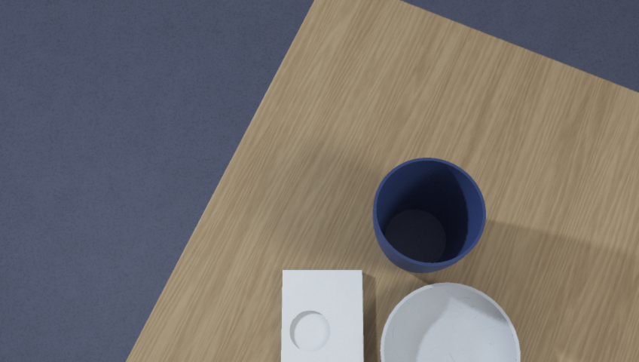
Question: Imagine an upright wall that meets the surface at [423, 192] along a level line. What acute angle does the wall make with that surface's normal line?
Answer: 79 deg

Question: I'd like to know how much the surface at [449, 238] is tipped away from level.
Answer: 75 deg

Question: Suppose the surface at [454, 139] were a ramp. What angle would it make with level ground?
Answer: 0 deg

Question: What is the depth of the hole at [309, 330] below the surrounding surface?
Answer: 0.4 cm

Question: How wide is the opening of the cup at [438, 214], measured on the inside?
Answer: 8.8 cm

